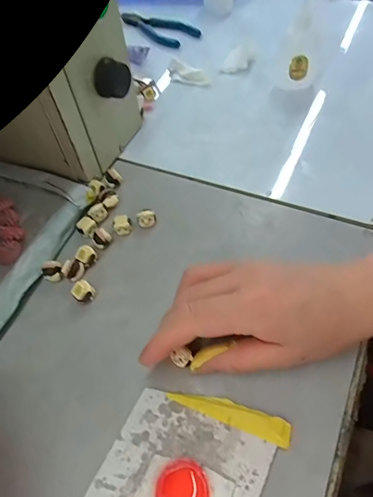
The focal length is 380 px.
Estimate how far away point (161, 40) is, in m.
0.526
